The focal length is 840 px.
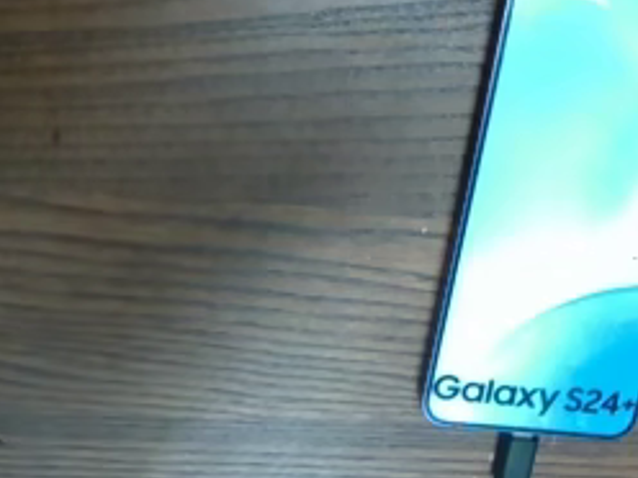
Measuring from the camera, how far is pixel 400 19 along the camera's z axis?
0.793 feet

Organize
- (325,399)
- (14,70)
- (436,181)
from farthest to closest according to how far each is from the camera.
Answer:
(325,399), (436,181), (14,70)

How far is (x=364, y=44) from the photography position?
9.58 inches

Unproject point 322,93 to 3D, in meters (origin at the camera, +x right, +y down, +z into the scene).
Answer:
(0.001, -0.044, 0.247)

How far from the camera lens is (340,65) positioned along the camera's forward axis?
24.5 cm

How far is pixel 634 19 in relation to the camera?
0.783 ft

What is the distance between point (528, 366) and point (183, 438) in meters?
0.114

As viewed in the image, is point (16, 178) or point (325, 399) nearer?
point (16, 178)

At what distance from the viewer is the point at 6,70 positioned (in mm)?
237

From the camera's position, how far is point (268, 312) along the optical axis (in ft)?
0.880

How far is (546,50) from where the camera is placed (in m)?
0.240

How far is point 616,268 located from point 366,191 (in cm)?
8.4

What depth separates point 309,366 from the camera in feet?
0.904

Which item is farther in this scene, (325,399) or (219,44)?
(325,399)

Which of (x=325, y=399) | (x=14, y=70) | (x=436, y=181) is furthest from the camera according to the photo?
(x=325, y=399)

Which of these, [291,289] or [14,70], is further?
[291,289]

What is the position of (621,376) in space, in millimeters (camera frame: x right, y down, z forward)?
(100, 45, 278)

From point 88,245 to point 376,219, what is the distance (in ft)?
0.288

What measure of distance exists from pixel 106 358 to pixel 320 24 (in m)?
0.123

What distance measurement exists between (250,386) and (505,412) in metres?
0.084

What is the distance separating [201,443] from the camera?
0.922 feet

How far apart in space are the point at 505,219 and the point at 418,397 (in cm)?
6.9

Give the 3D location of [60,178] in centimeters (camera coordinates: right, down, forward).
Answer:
(-7.6, -1.8, 24.8)
